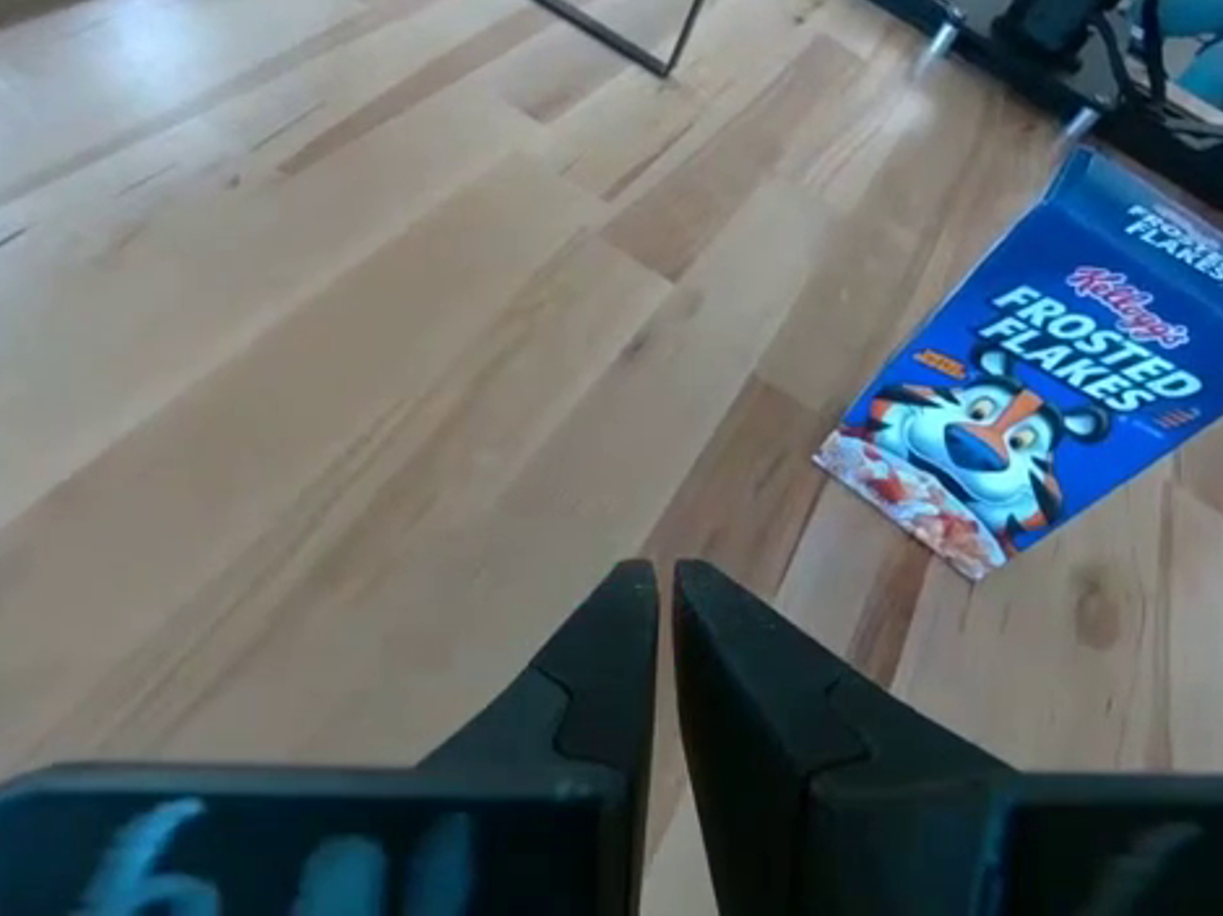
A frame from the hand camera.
the blue box observed depth (cm) ... 23.4
true width of the blue box (cm) ... 7.1
object length the blue box (cm) ... 12.5
